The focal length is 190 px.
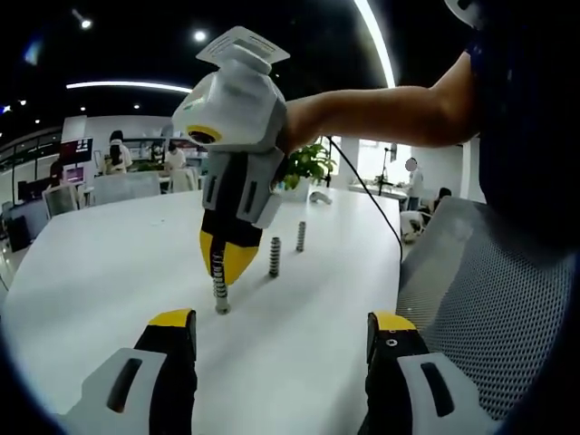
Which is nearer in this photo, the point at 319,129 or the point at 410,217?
the point at 319,129

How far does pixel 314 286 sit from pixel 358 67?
356.7 cm

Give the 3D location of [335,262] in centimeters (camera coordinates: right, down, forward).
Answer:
(8.9, 7.0, 33.9)

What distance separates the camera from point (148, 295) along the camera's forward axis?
0.611 ft

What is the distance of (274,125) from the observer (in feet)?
0.44

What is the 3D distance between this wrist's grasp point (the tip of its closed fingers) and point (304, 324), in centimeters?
8.9

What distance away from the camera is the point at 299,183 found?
3.058ft

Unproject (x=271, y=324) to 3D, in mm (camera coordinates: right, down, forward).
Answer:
(-17, 107, 183)

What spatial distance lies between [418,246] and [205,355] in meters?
0.39

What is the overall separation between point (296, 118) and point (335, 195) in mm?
1226

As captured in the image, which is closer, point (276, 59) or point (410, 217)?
point (276, 59)

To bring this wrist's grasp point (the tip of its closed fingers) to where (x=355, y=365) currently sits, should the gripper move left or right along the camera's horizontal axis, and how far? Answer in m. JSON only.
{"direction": "right", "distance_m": 0.059}

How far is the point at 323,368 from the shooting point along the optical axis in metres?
0.13

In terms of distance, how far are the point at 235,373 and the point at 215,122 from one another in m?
0.19

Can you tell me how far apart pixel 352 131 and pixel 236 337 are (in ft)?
0.83

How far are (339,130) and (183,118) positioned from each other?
160 mm

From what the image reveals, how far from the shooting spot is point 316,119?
173 mm

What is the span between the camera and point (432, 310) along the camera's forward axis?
18.0cm

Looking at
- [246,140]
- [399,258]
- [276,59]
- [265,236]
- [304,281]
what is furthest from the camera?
[276,59]

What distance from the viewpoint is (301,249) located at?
37.6 centimetres

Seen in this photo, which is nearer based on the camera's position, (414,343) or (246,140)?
(414,343)

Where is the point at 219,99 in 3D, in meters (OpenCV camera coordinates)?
(-0.044, -0.081, 0.099)

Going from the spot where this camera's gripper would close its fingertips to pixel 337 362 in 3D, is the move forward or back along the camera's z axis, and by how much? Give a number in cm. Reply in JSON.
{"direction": "forward", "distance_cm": 2.0}

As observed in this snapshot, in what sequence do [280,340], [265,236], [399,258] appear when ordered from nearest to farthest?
[280,340]
[399,258]
[265,236]

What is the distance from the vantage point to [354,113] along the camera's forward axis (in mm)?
176

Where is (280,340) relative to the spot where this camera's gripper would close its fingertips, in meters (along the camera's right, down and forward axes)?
(-0.010, 0.055, 0.047)

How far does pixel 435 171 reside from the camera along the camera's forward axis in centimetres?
323.7
